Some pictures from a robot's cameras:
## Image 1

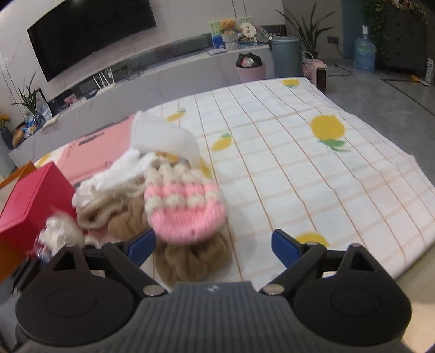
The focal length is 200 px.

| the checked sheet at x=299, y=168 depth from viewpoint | 0.3 m |
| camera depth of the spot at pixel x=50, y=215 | 0.2 m |
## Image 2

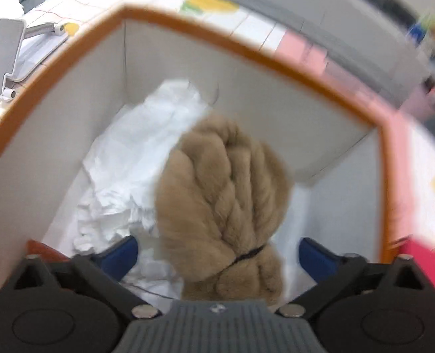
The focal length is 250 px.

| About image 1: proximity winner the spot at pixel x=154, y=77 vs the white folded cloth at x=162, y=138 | The white folded cloth at x=162, y=138 |
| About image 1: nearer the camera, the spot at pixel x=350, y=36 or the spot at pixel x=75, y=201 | The spot at pixel x=75, y=201 |
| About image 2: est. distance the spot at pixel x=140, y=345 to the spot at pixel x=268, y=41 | 0.4 m |
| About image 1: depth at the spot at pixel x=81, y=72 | 1.4 m |
